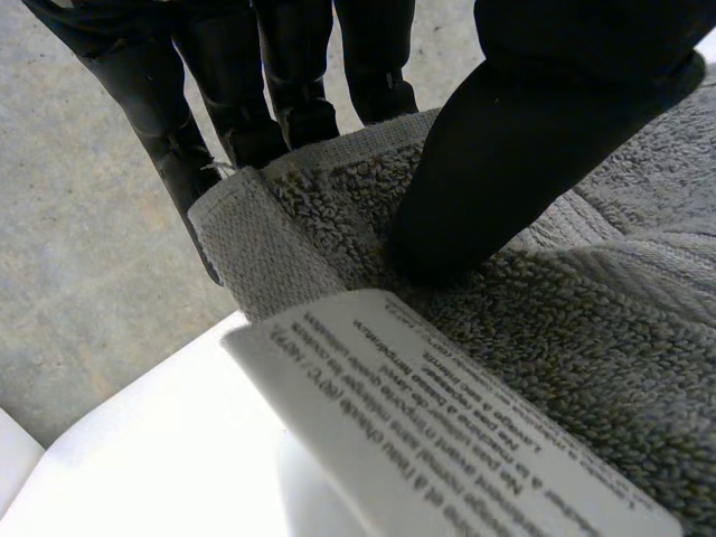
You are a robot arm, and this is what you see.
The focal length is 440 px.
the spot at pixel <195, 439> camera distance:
29.8cm
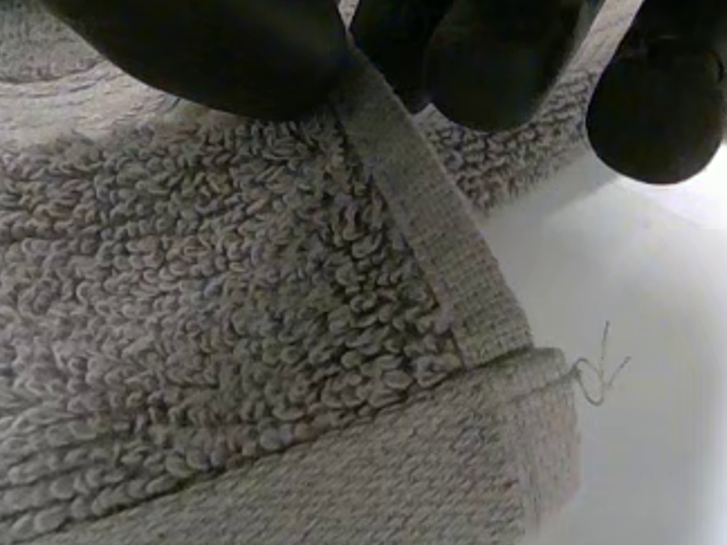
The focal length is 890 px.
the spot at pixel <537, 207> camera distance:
18.0cm
